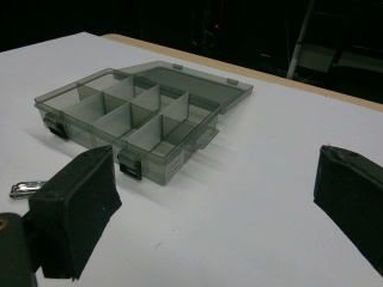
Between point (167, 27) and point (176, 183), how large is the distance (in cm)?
181.9

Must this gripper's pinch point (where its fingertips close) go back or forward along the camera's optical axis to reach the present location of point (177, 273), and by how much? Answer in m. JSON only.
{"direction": "forward", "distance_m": 0.091}

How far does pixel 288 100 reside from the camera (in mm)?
437

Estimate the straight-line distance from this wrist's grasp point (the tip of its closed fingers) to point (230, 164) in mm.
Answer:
198

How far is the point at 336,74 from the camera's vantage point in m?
1.098

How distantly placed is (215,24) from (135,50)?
1529mm

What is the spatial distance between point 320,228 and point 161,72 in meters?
0.362

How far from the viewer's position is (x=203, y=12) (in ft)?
6.158

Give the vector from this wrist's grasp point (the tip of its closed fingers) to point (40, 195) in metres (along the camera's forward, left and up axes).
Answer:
(-0.049, 0.046, -0.006)

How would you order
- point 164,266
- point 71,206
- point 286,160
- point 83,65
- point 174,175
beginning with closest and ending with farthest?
point 71,206, point 164,266, point 174,175, point 286,160, point 83,65

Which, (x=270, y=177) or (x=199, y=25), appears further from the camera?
(x=199, y=25)

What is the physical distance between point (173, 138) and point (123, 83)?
12.4cm

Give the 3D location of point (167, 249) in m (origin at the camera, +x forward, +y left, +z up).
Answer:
(0.218, 0.019, -0.089)

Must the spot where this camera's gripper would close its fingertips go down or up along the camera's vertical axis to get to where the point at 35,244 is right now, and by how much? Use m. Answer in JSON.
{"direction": "down", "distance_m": 0.018}

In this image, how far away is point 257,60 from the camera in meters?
2.012

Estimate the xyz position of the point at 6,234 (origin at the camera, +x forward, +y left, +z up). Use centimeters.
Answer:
(5.6, 4.0, -2.0)

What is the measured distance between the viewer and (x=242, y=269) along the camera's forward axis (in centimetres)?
20.8

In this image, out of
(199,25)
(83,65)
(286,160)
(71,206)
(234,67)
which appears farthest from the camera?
(199,25)

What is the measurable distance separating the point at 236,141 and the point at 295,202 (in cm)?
11.0

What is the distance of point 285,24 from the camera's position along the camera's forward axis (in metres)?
1.812

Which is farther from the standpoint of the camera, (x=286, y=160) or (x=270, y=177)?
(x=286, y=160)

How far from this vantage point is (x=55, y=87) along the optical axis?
436 millimetres

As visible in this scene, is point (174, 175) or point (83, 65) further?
point (83, 65)

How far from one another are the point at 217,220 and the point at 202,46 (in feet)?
6.511

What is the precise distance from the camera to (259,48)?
194.1 centimetres

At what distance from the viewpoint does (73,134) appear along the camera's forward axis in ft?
1.016

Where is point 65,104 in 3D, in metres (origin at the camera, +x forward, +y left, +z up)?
(0.354, 0.172, 0.053)
